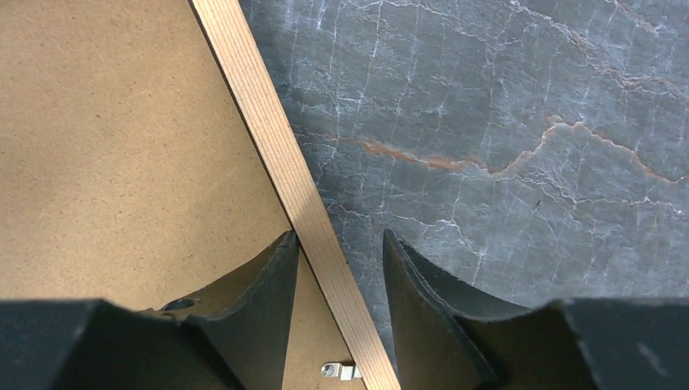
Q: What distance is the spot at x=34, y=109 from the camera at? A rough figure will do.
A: 13 centimeters
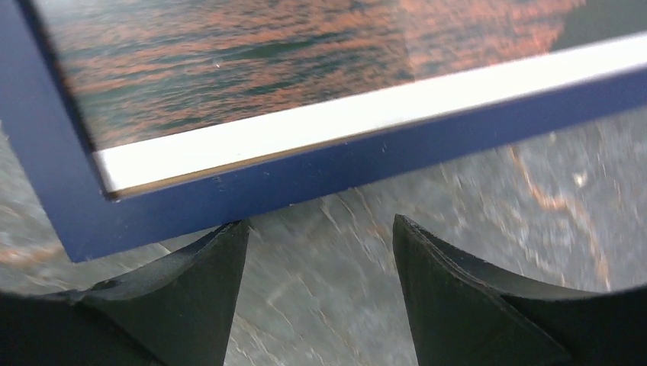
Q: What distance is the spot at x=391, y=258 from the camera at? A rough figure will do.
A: 18 centimeters
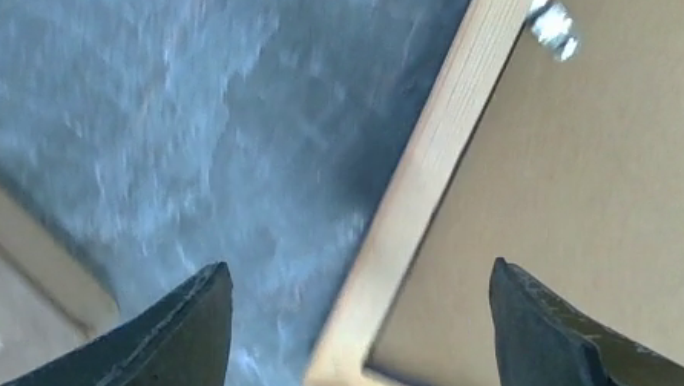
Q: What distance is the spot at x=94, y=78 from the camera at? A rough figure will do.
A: 21 centimeters
